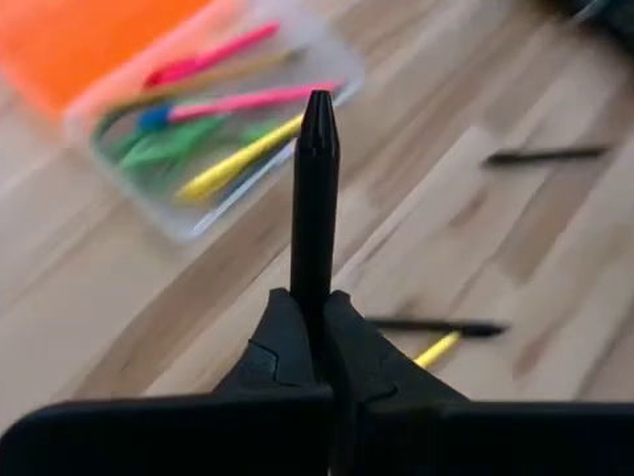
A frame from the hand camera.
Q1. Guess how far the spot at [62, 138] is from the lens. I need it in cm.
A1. 32.0 cm

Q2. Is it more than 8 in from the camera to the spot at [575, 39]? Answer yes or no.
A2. Yes

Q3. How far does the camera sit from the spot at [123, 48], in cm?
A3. 34.5 cm

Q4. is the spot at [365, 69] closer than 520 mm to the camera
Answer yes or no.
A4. Yes

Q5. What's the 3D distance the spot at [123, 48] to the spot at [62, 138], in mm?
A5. 92 mm

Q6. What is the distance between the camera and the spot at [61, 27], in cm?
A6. 33.0 cm

